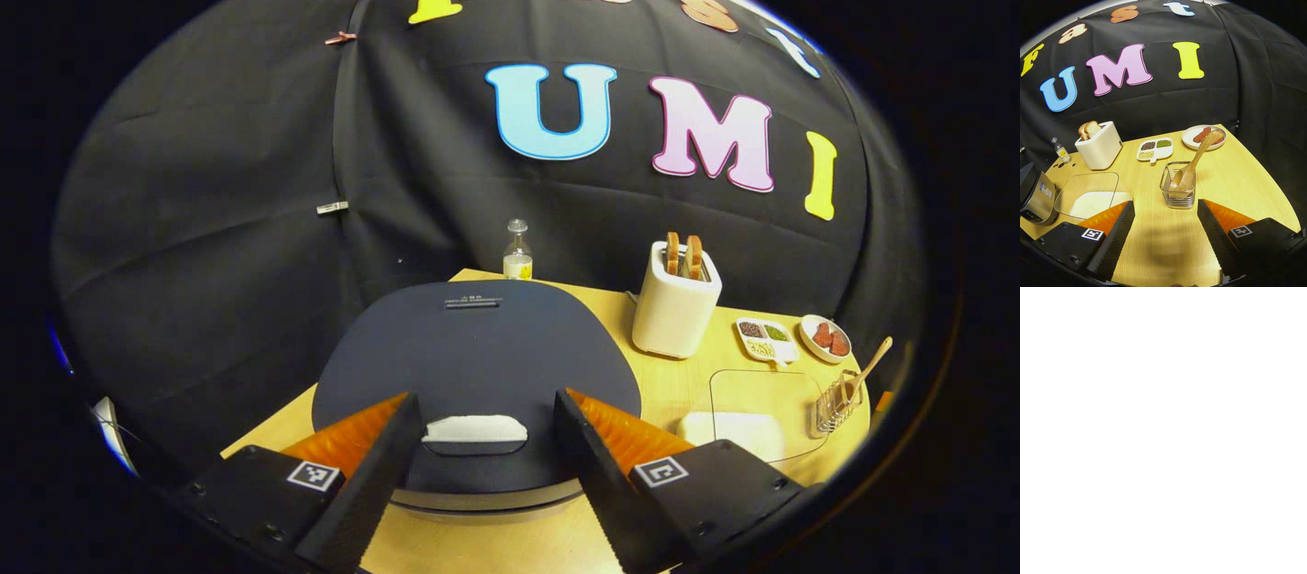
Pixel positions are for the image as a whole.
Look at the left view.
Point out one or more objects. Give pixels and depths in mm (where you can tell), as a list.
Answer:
- rice cooker (475, 360): 189 mm
- pale release button (475, 427)

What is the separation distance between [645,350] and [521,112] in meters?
0.667

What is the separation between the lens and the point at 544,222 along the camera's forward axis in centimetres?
71.1

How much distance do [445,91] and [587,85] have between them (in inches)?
15.30

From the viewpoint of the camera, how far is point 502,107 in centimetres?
61.4

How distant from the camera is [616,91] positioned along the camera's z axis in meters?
0.521

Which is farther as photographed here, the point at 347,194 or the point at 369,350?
the point at 347,194

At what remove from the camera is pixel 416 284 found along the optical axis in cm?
88.8

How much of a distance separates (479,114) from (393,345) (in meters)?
0.714

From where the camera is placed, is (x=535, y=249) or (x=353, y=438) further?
(x=535, y=249)

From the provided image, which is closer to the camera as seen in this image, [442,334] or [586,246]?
[442,334]

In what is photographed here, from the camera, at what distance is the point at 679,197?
594mm

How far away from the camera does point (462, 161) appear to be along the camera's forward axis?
697 mm

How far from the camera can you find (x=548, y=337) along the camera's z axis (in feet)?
0.701

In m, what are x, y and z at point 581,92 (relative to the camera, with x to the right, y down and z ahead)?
(0.188, -0.531, 0.547)

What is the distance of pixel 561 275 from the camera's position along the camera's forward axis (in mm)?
758

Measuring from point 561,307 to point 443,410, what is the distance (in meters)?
0.144

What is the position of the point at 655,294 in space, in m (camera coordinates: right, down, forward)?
(0.234, 0.015, 0.428)
